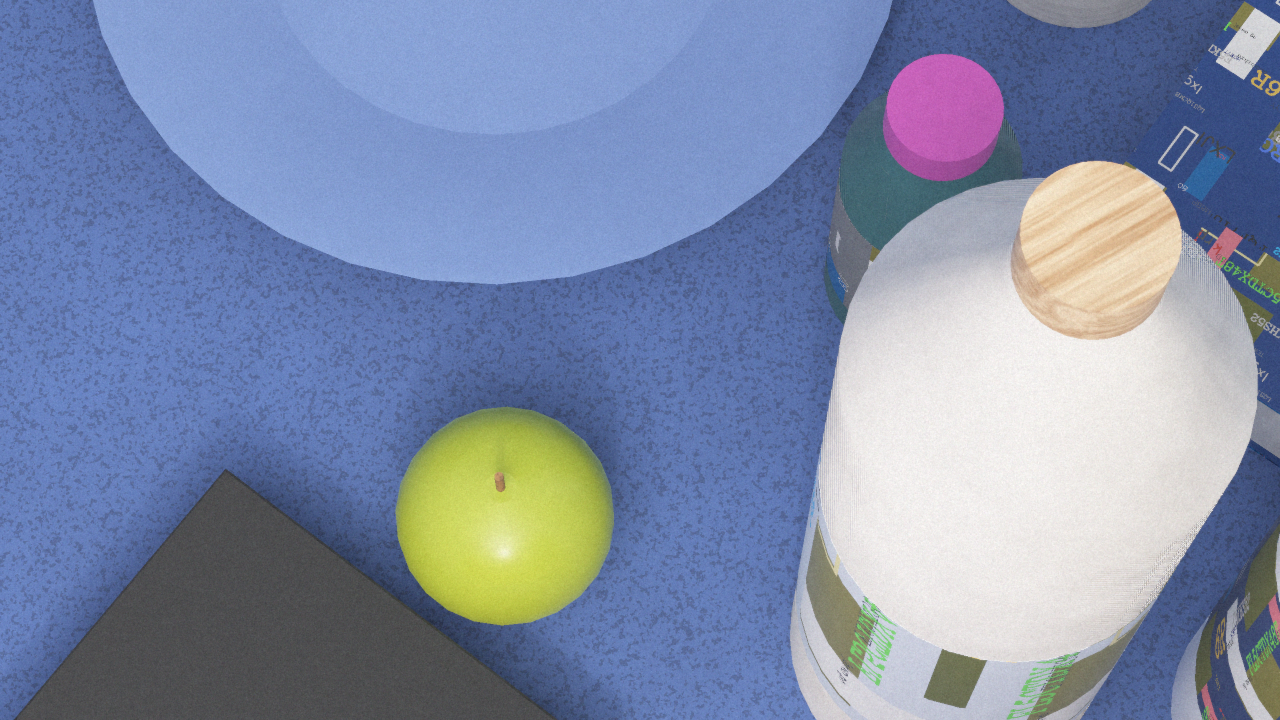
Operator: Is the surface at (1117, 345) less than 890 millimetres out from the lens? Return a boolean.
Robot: True
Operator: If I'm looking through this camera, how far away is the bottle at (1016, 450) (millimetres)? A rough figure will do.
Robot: 603
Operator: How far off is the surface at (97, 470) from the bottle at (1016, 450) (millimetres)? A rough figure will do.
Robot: 357
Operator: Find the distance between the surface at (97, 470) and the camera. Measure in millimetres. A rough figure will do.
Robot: 875
